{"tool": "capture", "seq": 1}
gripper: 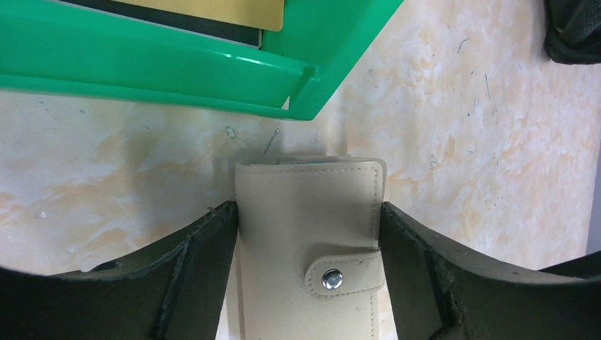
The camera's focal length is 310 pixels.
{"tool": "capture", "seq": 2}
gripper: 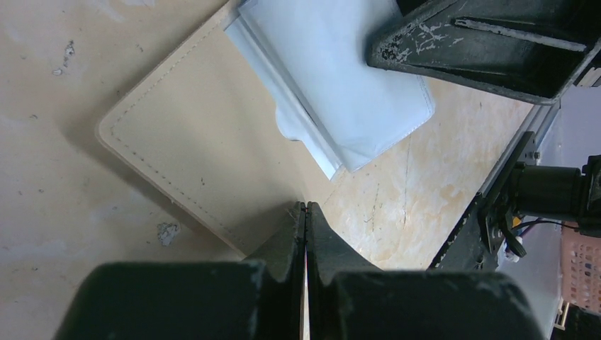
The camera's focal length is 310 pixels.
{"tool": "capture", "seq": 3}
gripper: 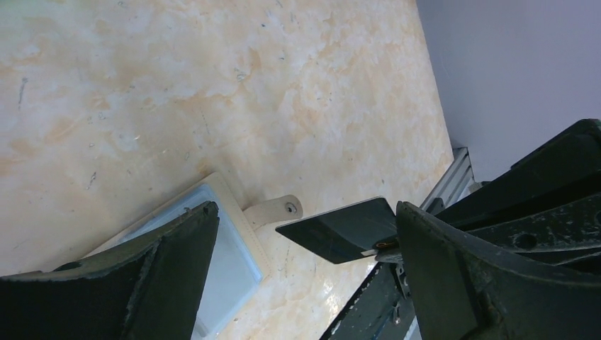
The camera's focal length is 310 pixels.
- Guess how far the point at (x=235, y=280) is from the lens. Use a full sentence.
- The camera sees the point at (x=235, y=280) at a depth of 9.3 in.
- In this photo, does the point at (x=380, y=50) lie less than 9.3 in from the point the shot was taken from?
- No.
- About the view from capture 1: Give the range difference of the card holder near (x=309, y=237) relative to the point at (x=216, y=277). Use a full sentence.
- Measured from the camera, the card holder near (x=309, y=237) sits behind the point at (x=216, y=277) by 0.8 in.
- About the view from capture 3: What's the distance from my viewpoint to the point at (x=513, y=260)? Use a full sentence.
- The range from the camera to the point at (x=513, y=260) is 3.3 in.
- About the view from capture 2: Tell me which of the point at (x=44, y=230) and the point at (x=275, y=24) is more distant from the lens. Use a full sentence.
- Of the point at (x=44, y=230) and the point at (x=275, y=24), the more remote from the camera is the point at (x=275, y=24).
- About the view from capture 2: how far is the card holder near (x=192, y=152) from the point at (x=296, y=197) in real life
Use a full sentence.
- A straight line from the point at (x=296, y=197) to the card holder near (x=192, y=152) would be 2.2 in long.
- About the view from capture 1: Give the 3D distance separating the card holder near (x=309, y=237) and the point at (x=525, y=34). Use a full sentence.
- The estimated distance from the point at (x=525, y=34) to the card holder near (x=309, y=237) is 12.8 in.
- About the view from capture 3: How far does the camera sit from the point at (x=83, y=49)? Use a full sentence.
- The distance from the camera to the point at (x=83, y=49) is 7.2 in.
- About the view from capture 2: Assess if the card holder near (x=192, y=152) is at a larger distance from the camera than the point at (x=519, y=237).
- No.
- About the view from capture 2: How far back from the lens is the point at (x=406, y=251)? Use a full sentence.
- The scene depth at the point at (x=406, y=251) is 9.2 in.
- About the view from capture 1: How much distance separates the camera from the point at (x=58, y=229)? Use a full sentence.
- Measured from the camera, the point at (x=58, y=229) is 4.5 in away.
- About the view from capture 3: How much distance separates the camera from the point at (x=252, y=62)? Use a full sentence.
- Looking through the camera, the point at (x=252, y=62) is about 10.9 in away.
